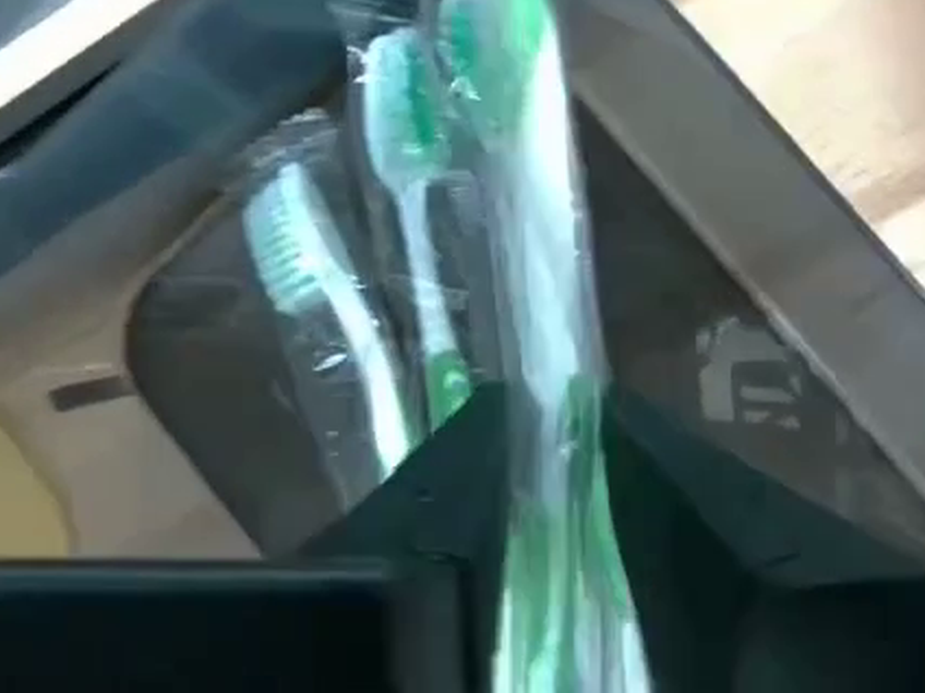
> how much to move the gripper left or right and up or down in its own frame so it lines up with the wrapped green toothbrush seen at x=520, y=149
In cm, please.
Shift 0.6 cm left and 4.0 cm up.
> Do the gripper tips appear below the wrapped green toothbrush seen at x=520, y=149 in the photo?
Yep.
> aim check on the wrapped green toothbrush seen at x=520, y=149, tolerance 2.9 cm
nope
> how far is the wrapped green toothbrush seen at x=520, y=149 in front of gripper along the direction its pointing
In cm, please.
Something like 1.9 cm.
